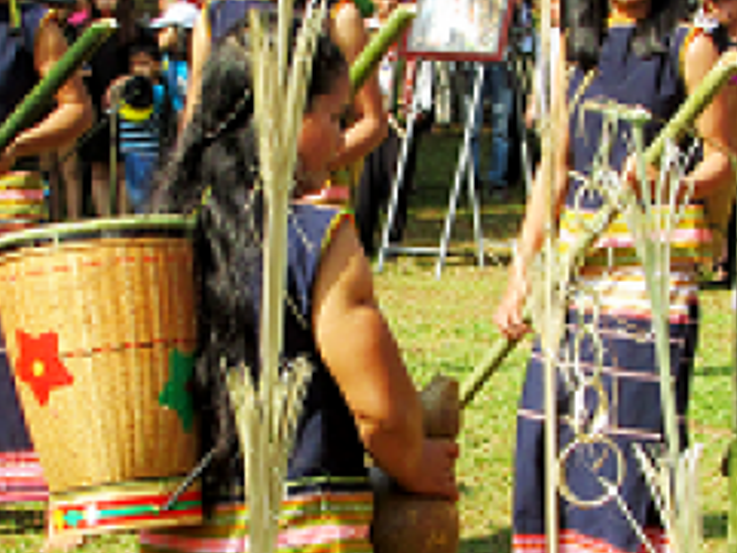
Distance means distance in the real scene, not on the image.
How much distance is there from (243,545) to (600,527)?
7.89 ft

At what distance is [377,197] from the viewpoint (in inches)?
502

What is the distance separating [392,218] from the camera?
515 inches

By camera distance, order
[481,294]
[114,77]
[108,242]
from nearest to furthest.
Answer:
[108,242] < [481,294] < [114,77]

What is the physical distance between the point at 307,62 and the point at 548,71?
6.02 feet

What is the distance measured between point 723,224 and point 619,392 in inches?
20.4

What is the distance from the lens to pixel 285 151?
1597 millimetres

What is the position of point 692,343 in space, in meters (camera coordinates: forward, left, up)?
(5.04, -0.78, -0.16)

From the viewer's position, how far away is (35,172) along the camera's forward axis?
5.75 meters

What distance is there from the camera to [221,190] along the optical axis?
9.08 feet

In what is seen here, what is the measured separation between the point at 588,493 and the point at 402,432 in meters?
2.44

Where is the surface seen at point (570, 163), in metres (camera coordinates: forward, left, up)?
(5.41, -0.52, 0.29)

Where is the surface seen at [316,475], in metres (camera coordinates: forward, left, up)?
(2.82, 0.07, -0.27)

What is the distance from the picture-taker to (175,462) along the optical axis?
266 cm

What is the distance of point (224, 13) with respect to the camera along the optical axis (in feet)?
18.0

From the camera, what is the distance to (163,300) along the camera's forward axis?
2.67m

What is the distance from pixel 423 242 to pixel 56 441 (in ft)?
35.9

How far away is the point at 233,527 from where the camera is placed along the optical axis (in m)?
2.79

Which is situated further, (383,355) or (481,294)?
(481,294)

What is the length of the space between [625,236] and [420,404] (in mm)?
2128

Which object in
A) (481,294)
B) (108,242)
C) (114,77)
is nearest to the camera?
(108,242)
